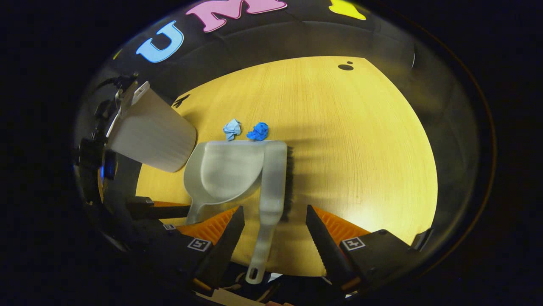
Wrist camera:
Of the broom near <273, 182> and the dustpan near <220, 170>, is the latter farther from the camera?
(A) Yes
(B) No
(A) Yes
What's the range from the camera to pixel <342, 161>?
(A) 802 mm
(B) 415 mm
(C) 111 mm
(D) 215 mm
(D) 215 mm
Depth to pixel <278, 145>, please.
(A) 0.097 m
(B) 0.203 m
(B) 0.203 m
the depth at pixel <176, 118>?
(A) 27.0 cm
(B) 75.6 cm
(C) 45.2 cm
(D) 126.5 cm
(A) 27.0 cm
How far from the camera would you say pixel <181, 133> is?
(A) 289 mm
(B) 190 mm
(A) 289 mm
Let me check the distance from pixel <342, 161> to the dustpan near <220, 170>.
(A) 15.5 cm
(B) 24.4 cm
(B) 24.4 cm
